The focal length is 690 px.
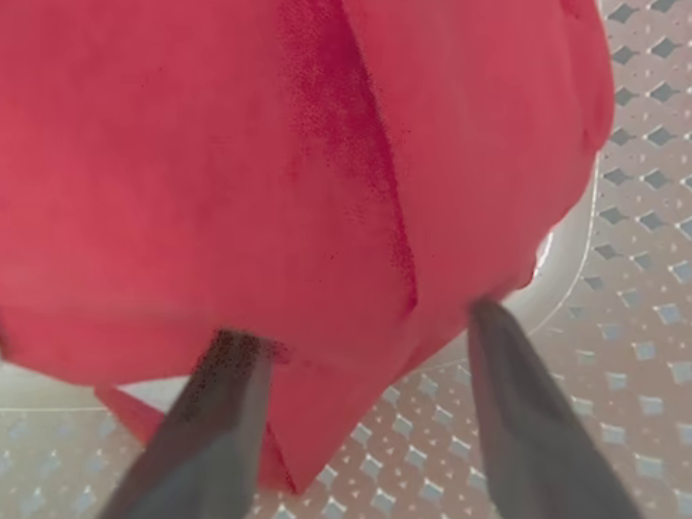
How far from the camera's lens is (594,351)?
8.23 inches

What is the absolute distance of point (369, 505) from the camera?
0.542 ft

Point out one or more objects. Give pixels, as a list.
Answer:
- bright red soft clothes (124,77)

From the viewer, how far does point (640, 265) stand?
0.212 meters

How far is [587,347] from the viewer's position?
21.4cm

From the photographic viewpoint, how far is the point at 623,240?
0.221 m
